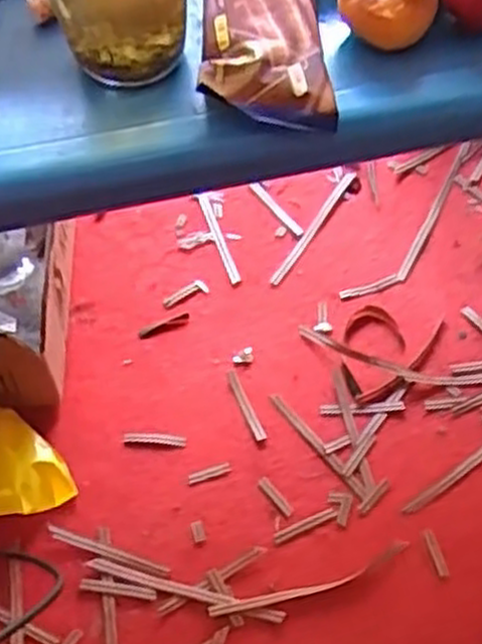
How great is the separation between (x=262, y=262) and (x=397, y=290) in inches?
6.95

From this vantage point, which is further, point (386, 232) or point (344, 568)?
point (386, 232)

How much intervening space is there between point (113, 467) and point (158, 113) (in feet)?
1.605

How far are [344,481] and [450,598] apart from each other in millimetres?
171

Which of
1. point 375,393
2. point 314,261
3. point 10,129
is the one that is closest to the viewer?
point 10,129

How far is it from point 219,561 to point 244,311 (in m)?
0.315

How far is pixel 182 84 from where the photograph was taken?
0.495 meters

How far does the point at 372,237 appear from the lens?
3.441ft

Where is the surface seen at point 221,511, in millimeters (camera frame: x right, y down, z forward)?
(-21, 207, 851)

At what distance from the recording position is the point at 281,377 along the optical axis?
94.0cm

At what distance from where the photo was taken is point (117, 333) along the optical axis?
978 mm

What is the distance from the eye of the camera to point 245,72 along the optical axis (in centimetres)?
47.1

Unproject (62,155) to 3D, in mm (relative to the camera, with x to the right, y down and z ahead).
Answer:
(-98, -90, 468)

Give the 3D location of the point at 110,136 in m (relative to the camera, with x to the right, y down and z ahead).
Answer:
(-0.073, -0.102, 0.475)

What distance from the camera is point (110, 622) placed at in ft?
2.589

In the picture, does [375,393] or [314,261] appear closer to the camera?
[375,393]

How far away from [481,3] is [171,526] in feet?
1.895

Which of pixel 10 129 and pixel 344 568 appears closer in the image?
pixel 10 129

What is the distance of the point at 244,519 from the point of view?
0.846 meters

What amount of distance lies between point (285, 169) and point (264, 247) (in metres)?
0.547

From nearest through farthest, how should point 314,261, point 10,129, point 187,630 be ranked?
1. point 10,129
2. point 187,630
3. point 314,261

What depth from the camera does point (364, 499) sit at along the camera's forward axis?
85.2cm

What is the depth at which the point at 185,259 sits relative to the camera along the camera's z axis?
1.034 m
